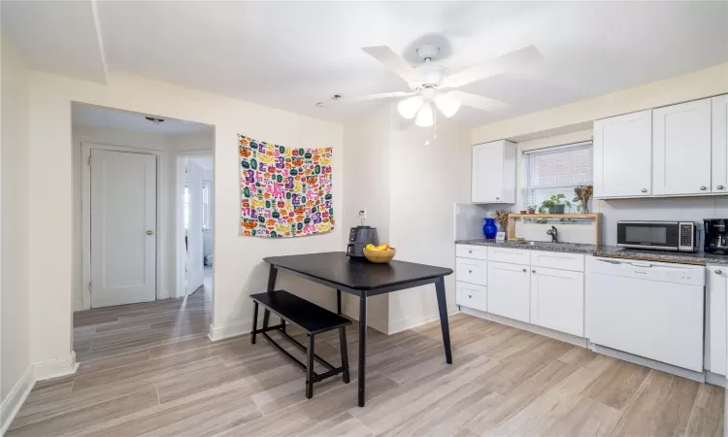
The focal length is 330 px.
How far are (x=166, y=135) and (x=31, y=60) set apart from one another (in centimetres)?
233

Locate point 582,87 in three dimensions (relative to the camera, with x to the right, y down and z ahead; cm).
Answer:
(186, -111, 278)

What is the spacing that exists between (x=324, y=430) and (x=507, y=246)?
250cm

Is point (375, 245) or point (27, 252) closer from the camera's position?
point (27, 252)

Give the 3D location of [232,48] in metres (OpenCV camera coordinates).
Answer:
(-0.86, -1.12, 2.14)

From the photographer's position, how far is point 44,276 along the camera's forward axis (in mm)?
2275

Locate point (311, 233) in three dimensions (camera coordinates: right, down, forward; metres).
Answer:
(-0.58, 0.16, 3.57)

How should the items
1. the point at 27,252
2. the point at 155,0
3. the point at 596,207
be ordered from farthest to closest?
1. the point at 596,207
2. the point at 27,252
3. the point at 155,0

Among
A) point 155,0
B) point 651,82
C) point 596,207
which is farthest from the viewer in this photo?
point 596,207

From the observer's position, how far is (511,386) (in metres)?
2.22

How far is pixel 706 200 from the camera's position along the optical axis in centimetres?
268

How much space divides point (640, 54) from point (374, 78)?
1.83 m

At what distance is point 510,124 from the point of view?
365 cm

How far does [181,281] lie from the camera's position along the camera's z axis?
14.9ft

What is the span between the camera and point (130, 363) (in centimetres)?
250

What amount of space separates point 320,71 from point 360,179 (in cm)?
132

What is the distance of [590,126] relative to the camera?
3.21 meters

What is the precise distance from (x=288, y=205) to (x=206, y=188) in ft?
14.5

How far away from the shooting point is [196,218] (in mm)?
4895

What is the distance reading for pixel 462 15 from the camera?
179cm

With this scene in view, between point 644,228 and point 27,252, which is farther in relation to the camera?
point 644,228

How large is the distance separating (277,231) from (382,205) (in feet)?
3.64

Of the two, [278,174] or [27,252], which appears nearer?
[27,252]
